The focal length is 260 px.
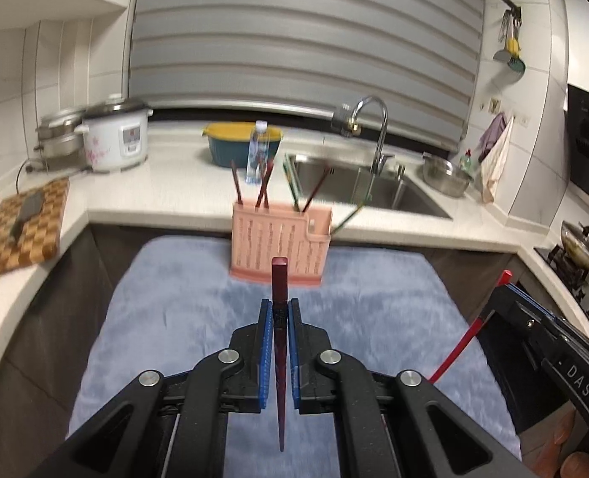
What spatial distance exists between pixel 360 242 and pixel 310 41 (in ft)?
2.802

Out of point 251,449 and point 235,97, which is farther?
point 235,97

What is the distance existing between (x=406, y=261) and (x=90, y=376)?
717 mm

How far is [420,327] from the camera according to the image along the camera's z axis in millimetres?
440

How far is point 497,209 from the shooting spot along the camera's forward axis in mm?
931

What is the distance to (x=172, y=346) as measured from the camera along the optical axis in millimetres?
344

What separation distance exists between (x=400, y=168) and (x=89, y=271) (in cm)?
124.1

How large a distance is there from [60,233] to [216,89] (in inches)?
32.96

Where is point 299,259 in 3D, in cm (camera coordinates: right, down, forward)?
(1.0, 3.9, 49.0)

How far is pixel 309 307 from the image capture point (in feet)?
1.508

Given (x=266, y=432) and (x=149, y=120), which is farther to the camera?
(x=149, y=120)

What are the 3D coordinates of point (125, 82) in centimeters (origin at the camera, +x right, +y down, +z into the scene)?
(-73.4, -69.6, 80.8)

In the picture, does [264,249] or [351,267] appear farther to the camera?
[351,267]

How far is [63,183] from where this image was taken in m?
0.549

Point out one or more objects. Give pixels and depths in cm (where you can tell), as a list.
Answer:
- pale worktop (178,188): 65.9 cm
- chequered cutting board (37,241)
- grey-blue cloth (178,302): 41.9 cm
- rice cooker (117,138): 62.3 cm
- dark red chopstick (280,323): 11.7 cm
- pink perforated holder (279,245): 47.5 cm

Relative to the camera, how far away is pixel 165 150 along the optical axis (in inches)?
36.35

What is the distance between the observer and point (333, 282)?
0.525 meters

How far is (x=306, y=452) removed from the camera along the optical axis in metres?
0.245
